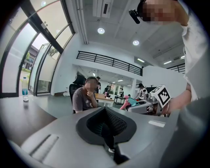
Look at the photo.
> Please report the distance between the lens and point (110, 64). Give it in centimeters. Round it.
390 centimeters
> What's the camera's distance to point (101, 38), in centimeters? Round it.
351 centimeters
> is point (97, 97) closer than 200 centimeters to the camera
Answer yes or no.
yes
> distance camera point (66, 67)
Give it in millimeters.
2671 millimeters
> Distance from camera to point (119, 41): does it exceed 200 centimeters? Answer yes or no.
yes
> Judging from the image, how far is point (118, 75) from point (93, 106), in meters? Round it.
4.25 meters
